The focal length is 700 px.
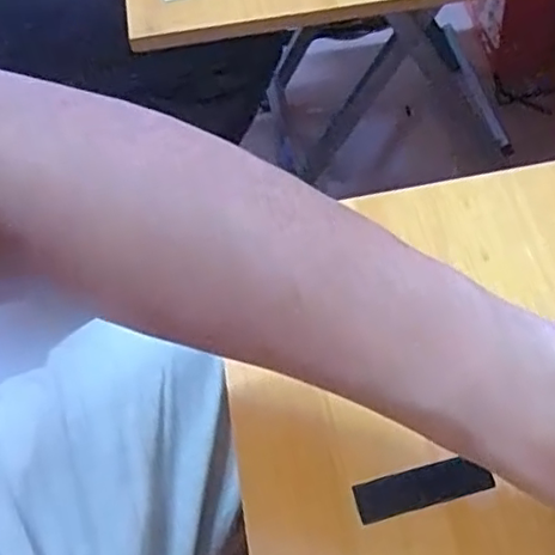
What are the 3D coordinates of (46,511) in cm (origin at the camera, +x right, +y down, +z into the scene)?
(-13.4, 13.6, 44.1)

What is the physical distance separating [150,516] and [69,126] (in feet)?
0.920

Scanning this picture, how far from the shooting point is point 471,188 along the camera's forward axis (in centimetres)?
44.8

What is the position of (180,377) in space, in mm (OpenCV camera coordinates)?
(-61, 62, 463)

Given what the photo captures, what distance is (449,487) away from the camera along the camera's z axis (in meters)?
0.354

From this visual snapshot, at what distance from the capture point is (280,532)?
0.356m

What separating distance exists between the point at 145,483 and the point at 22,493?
7.0 cm

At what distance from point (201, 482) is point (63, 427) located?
0.298 feet

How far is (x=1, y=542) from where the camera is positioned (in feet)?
1.427

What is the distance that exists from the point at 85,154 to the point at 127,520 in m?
0.274

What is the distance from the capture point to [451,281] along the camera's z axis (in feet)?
0.802

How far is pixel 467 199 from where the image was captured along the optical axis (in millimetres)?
443

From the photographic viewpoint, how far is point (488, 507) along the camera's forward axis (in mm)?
344

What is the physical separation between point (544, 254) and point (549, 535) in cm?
17.9

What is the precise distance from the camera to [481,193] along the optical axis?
1.461ft

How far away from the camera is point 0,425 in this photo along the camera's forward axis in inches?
18.48

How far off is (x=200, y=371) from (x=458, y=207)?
7.78 inches

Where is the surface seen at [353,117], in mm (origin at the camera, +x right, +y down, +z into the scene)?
(105, -220, 946)
